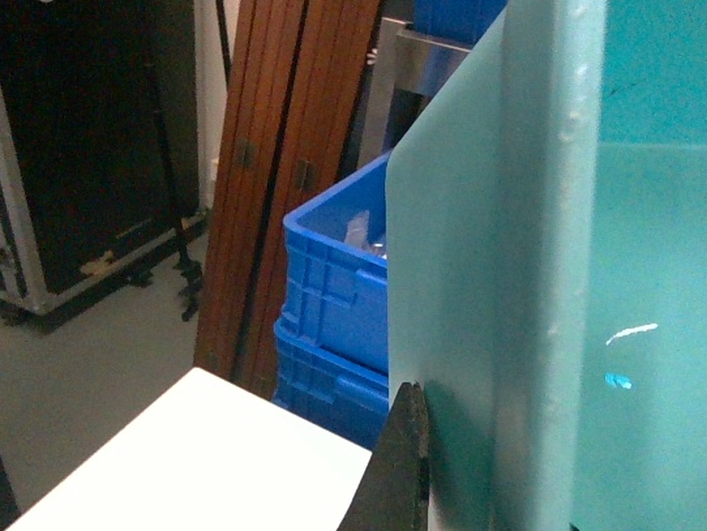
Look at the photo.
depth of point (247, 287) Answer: Depth: 105.4 cm.
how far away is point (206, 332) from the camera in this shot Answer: Maybe 117.4 cm.
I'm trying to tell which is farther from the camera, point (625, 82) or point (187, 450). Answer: The more distant is point (187, 450).
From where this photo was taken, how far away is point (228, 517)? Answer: 50.4 cm.
